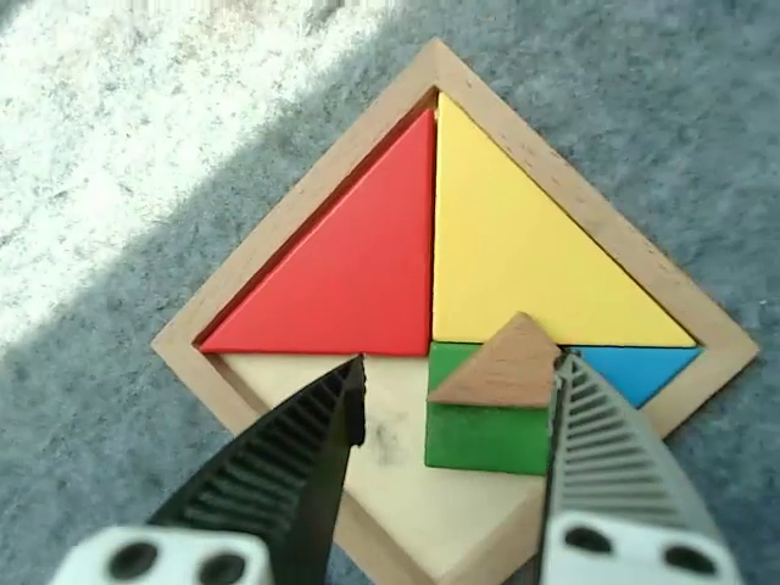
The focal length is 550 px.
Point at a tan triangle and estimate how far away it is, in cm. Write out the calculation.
Pixel: (499, 365)
Endpoints: (475, 353), (525, 407)
Apparent size = √((525 − 475)² + (407 − 353)²) = 74 px
True size ≈ 1.9 cm
Depth = focal length × true size / apparent size = 550 × 1.9 / 74 = 14.1 cm
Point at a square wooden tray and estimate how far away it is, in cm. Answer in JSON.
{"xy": [295, 219], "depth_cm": 15.9}
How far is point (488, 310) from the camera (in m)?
0.150
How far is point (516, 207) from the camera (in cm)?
14.8
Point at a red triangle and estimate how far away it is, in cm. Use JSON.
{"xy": [367, 268], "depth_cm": 15.5}
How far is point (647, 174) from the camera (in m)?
0.151
